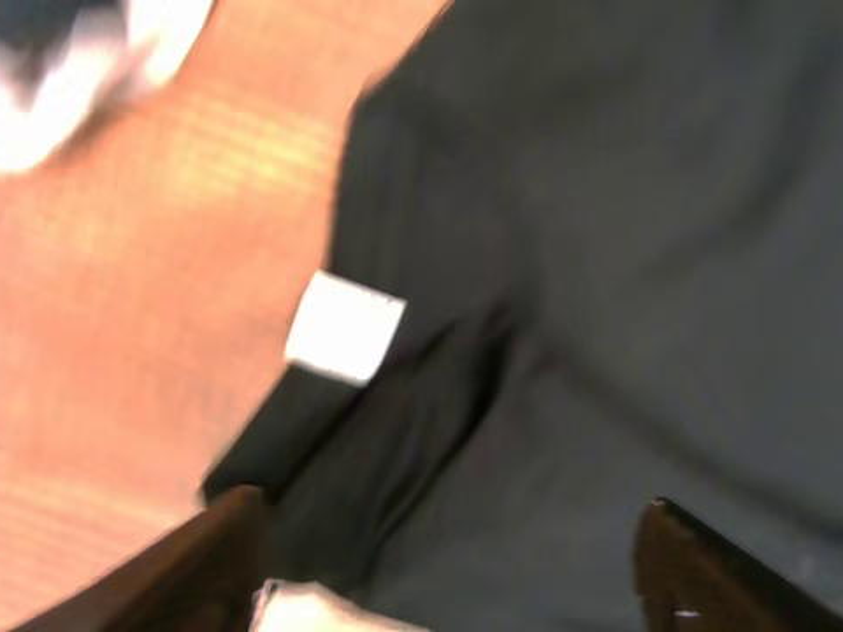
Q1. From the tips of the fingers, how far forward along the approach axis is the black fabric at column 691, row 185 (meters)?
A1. approx. 0.153 m

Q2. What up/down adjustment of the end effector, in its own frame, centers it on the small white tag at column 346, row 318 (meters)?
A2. down: 0.028 m

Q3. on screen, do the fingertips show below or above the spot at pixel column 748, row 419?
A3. below

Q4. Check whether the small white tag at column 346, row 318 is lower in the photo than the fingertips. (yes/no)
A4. no

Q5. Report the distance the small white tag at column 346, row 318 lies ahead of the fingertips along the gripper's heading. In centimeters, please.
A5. approx. 13.2 cm

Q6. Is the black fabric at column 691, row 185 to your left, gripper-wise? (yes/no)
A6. no

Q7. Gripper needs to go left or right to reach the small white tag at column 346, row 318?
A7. left

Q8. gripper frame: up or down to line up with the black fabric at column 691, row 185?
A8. up

